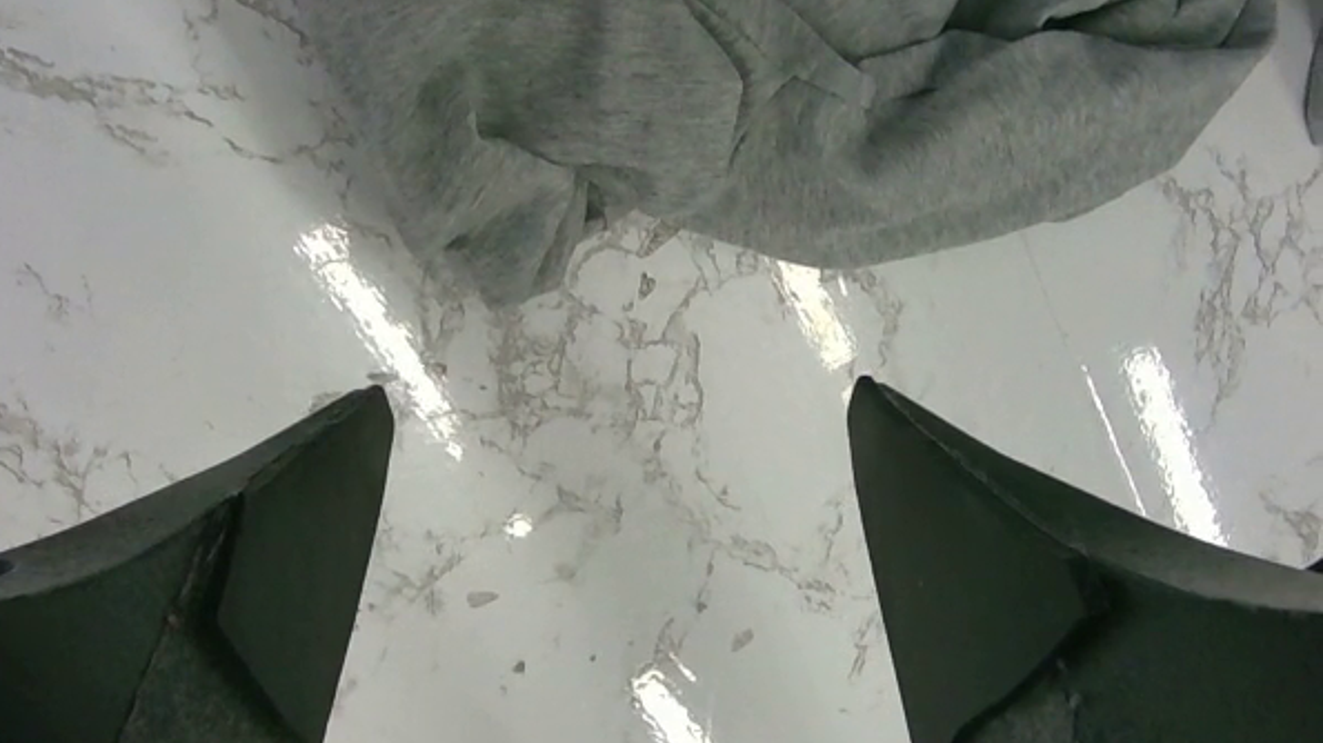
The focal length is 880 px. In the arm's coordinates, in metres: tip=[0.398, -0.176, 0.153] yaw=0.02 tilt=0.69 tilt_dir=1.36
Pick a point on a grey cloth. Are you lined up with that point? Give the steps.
Grey cloth: at (837, 14)
Going straight down, the gripper lands at: (544, 274)
Gap right in the image ≈ 0.092 m
Gap up in the image ≈ 0.078 m
Image right, in the arm's axes = (cos(yaw), sin(yaw)) = (cos(0.02), sin(0.02)) = (1.000, 0.020)
Image up, in the arm's axes = (-sin(yaw), cos(yaw)) = (-0.020, 1.000)
Move = gap right × image right + gap up × image up = 0.092 × (1.000, 0.020) + 0.078 × (-0.020, 1.000) = (0.090, 0.080) m
Target = tip + move = (0.398, -0.176) + (0.090, 0.080) = (0.488, -0.096) m
Length of the move = √(0.090² + 0.080²) = 0.120 m
Lined up (within 0.02 m)? 0.120 ≥ 0.02, so no
